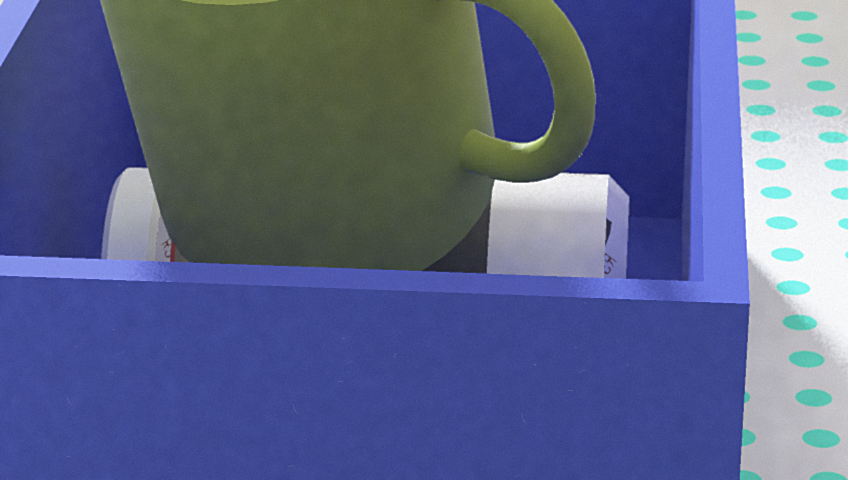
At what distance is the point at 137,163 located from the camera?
91.1cm

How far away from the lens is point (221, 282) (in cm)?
60.0

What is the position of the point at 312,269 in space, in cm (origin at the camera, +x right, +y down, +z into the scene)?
(-2.5, 0.6, 60.6)

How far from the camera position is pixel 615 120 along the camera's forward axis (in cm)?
89.0

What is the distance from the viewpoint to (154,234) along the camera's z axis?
0.77 meters

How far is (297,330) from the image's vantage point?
60.3cm

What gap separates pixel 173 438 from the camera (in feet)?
2.03

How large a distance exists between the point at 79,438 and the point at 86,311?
3.2cm

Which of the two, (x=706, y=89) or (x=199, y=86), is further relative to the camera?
(x=706, y=89)

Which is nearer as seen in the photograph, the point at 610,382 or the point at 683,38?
the point at 610,382

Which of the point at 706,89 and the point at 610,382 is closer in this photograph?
the point at 610,382

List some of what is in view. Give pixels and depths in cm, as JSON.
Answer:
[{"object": "mug", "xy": [333, 123], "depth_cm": 64.9}]

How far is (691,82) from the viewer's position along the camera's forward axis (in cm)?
82.5

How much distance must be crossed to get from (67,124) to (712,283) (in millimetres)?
263

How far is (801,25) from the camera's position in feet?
3.50

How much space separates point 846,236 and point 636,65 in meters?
0.09

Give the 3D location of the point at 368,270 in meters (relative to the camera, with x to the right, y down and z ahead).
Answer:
(-0.012, 0.007, 0.605)

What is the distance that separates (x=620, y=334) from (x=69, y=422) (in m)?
0.13
